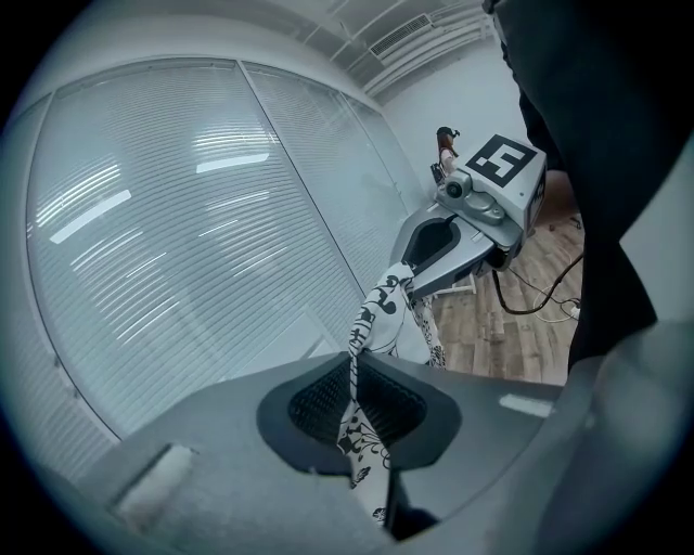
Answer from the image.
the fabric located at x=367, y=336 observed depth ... 4 inches
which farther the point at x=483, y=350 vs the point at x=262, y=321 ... The point at x=483, y=350
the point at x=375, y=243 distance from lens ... 41 inches
